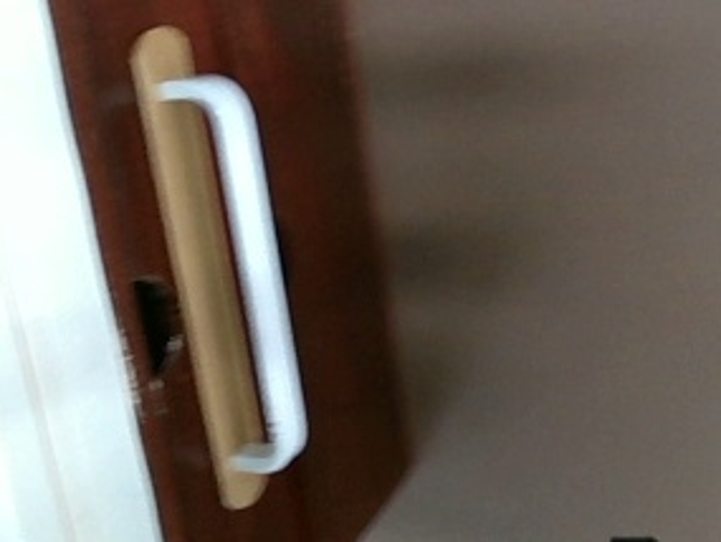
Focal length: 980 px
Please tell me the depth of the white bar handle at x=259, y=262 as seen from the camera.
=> Roughly 396 millimeters
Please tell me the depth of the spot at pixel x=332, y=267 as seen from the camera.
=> Roughly 508 millimeters
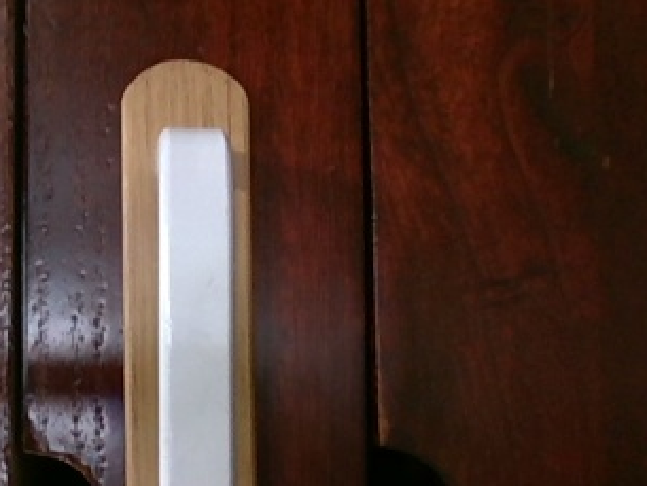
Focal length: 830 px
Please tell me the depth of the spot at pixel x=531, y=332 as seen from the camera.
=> Roughly 201 millimeters
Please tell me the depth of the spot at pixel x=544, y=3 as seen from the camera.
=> Roughly 214 millimeters
